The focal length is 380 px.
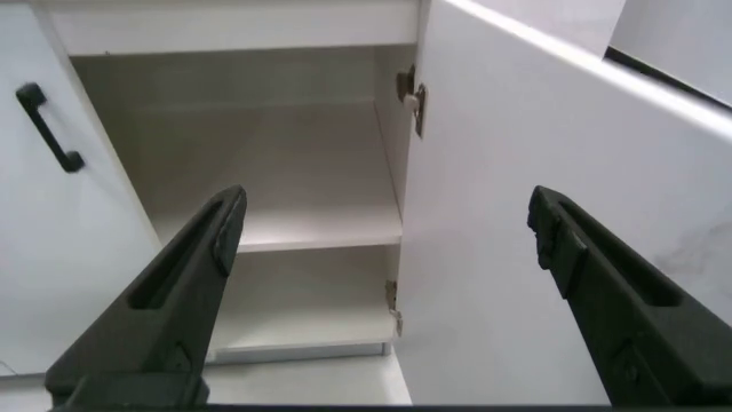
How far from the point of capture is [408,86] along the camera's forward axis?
1.398 feet

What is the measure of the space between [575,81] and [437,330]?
338 mm

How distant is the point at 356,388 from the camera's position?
0.781m

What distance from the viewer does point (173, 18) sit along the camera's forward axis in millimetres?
335

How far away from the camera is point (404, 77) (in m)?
0.438

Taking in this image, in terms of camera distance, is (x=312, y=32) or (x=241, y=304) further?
(x=241, y=304)

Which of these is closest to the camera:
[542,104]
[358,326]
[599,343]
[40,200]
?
[599,343]

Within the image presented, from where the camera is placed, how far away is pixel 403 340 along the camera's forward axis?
64.6 cm

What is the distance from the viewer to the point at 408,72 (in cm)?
43.3

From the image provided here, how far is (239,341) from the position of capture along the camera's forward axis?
74.3cm

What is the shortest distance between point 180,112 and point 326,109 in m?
0.330

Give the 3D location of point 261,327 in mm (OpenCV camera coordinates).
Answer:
(-208, 250, 761)

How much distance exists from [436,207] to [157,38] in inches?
12.52

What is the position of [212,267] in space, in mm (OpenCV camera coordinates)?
(-39, 16, 97)

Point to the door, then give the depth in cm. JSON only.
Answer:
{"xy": [492, 229], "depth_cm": 28.8}

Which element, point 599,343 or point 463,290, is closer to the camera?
point 599,343

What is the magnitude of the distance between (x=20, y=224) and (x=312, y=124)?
512 millimetres

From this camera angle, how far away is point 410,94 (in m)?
0.423
